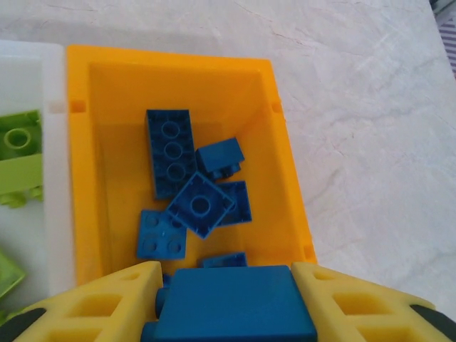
The distance separating the blue lego at pixel 173,159 and the blue brick at pixel 162,240 is roughly 2 inches.
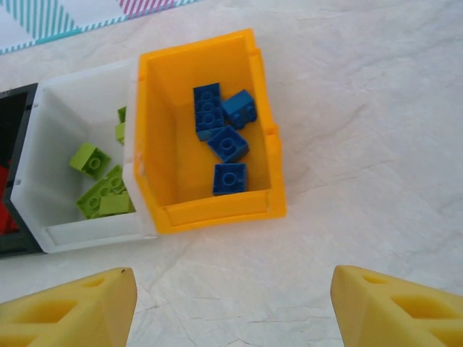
The distance separating the white bin at pixel 76,105 and the blue lego at pixel 228,175 is roughly 8 inches.
